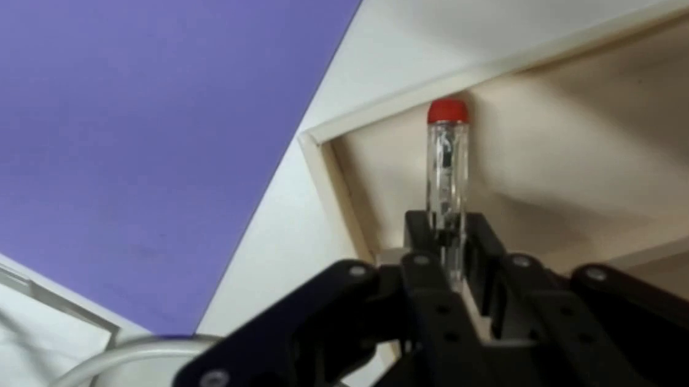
In the real scene, the surface at column 340, row 278 and the screwdriver at column 447, row 159 are separated by 7.4 cm, point to point.
In the real scene, the surface at column 542, row 104 and the surface at column 120, row 114 are separated by 18.6 cm, point to point.
In the real scene, the surface at column 370, row 82 and the surface at column 605, row 160 are separated by 10.6 cm, point to point.
In the real scene, the surface at column 580, row 49 and the surface at column 354, row 384 are separated by 18.4 cm, point to point.
Comparing the surface at column 120, row 114 and the screwdriver at column 447, row 159, the more distant object is the surface at column 120, row 114.
